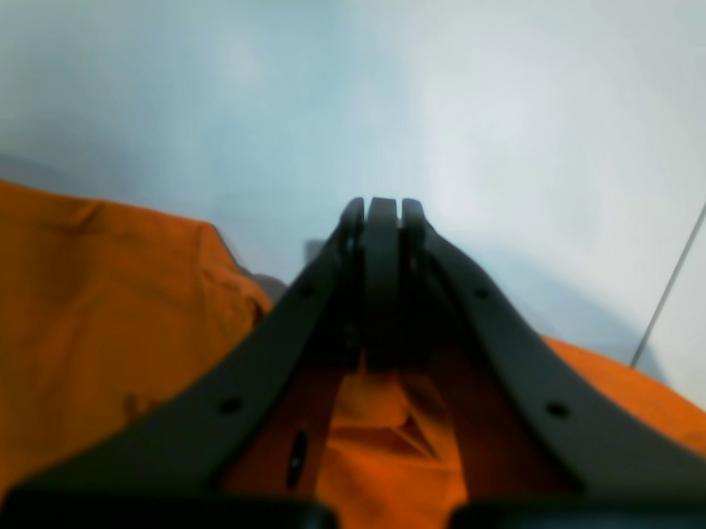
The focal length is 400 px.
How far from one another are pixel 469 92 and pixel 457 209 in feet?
0.132

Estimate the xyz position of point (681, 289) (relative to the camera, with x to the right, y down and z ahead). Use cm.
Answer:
(11.6, 0.9, 13.1)

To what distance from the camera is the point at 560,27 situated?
0.129m

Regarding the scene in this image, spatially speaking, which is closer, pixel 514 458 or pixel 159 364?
pixel 514 458

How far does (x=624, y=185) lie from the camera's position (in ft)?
0.428

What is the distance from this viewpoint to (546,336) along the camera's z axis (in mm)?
139

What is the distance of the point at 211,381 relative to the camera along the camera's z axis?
64mm

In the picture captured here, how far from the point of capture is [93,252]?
6.15 inches

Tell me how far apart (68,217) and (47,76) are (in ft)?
0.167

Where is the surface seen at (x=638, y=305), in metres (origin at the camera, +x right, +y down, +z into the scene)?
(0.102, 0.015, 0.133)

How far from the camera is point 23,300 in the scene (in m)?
0.163

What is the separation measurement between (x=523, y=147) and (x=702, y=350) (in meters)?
0.097

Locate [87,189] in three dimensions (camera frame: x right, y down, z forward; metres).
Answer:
(-0.096, -0.027, 0.156)

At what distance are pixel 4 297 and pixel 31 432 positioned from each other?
51 mm

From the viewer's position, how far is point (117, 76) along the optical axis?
15.1 cm

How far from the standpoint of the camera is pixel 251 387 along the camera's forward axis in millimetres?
63

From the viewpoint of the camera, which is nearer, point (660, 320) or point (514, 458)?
point (514, 458)

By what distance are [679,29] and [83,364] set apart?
0.241 metres

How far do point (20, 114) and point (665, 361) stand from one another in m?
0.250

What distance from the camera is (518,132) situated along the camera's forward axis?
0.134m
